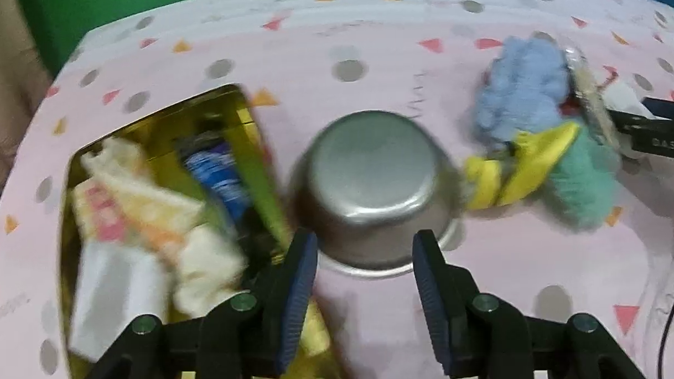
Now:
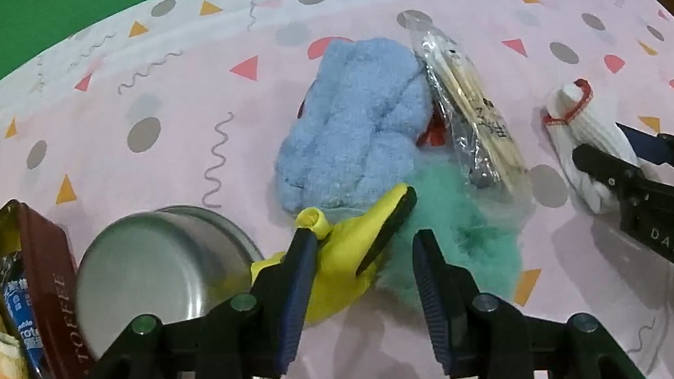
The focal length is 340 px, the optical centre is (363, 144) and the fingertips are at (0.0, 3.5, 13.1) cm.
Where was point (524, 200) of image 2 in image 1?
[618, 157]
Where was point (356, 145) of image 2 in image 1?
[532, 97]
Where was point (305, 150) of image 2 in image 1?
[501, 92]
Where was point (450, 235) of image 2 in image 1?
[589, 160]
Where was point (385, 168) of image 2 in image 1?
[546, 115]
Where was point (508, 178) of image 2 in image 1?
[610, 140]
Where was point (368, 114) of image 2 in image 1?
[539, 80]
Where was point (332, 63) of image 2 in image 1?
[513, 48]
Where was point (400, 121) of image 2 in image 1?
[553, 91]
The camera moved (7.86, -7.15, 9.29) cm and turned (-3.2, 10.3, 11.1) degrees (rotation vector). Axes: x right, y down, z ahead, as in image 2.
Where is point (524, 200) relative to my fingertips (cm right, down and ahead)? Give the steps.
Same point in image 1: (618, 157)
Lens distortion: too large to triangulate
Estimated depth ≈ 16.7 cm
Right of the camera ≈ 8.7 cm
Down from the camera ≈ 3.0 cm
Offset = (right, down, depth) - fingertips = (8.7, 3.0, 16.7) - (0.0, 3.5, 13.1) = (8.7, -0.5, 3.6) cm
Between the fingers? no
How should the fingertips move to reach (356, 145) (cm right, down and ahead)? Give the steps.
Same point in image 1: (532, 97)
Lens distortion: too large to triangulate
Estimated depth ≈ 15.8 cm
Right of the camera = (x - centre x) · depth / focal length = (356 - 363) · 15.8 / 340 = -0.3 cm
Down from the camera = (y - centre y) · depth / focal length = (145 - 144) · 15.8 / 340 = 0.0 cm
Offset = (right, down, depth) - fingertips = (-0.3, 0.0, 15.8) - (0.0, 3.5, 13.1) = (-0.3, -3.5, 2.7) cm
Between the fingers? no
